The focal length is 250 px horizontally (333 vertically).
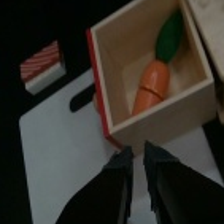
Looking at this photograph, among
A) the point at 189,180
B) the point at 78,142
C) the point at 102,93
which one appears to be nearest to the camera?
the point at 189,180

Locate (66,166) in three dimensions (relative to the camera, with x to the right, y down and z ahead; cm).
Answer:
(-7.4, 6.6, 40.7)

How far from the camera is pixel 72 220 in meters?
0.077

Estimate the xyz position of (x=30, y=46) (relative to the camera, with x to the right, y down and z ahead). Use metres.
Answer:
(-0.169, -0.102, 0.538)

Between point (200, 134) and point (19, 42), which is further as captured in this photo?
point (19, 42)

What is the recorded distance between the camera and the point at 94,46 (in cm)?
32.8

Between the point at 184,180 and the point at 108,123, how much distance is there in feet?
0.639

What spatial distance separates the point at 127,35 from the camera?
1.128 ft

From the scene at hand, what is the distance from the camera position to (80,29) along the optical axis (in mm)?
500

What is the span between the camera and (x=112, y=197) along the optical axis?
0.089 metres

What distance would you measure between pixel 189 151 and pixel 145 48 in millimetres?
128

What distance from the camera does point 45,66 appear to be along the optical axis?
17.94 inches

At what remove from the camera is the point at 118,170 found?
4.30 inches

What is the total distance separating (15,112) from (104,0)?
23.8 centimetres

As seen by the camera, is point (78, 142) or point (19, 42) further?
point (19, 42)

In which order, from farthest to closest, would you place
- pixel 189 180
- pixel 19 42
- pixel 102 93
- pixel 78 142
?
pixel 19 42, pixel 78 142, pixel 102 93, pixel 189 180

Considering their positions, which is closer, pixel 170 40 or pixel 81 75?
pixel 170 40

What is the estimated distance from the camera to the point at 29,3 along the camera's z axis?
1.941ft

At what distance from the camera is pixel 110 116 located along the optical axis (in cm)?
28.9

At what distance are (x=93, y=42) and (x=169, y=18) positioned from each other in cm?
10.5

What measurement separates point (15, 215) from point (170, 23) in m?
0.332

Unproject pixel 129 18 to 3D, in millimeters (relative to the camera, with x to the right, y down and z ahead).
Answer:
(23, -91, 326)
